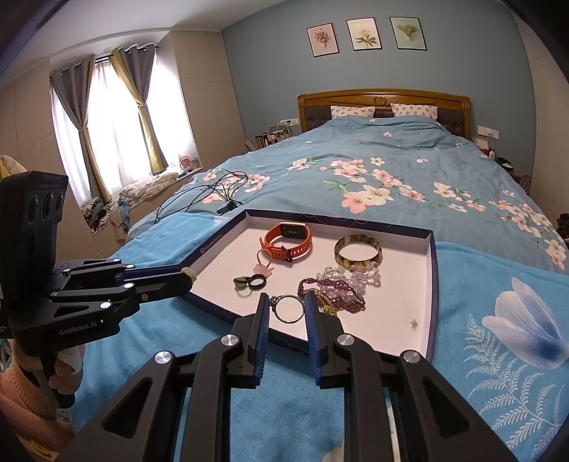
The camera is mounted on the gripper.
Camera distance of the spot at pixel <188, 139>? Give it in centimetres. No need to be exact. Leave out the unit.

216

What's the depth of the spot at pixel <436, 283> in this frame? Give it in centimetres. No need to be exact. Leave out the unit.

17

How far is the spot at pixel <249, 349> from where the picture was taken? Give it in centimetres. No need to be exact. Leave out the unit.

8

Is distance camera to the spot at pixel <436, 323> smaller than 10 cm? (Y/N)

N

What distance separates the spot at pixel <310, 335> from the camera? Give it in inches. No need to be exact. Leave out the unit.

4

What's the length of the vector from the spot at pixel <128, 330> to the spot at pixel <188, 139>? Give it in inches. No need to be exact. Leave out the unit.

100

